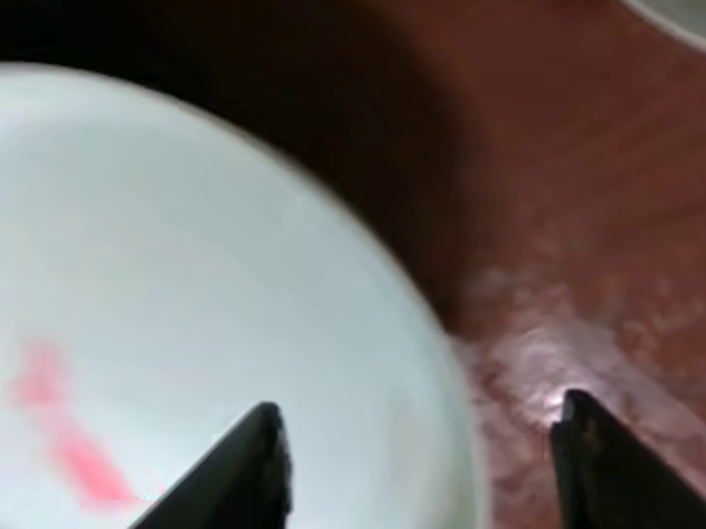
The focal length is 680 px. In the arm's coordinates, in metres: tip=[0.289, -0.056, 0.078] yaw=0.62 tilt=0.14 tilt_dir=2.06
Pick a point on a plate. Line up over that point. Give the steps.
Plate: at (71, 279)
Spot straight below the gripper: (400, 241)
Gap right in the image ~ -0.084 m
Gap up in the image ~ -0.005 m
Image right, in the arm's axes = (cos(yaw), sin(yaw)) = (cos(0.62), sin(0.62)) = (0.814, 0.581)
Image up, in the arm's axes = (-sin(yaw), cos(yaw)) = (-0.581, 0.814)
Move = gap right * image right + gap up * image up = -0.084 * (0.814, 0.581) + (-0.005) * (-0.581, 0.814) = (-0.065, -0.053) m
Target = tip + move = (0.289, -0.056) + (-0.065, -0.053) = (0.224, -0.109) m
Distance to move = sqrt((-0.065)**2 + (-0.053)**2) = 0.084 m
Already lined up (within 0.02 m)? 0.084 >= 0.02, so no
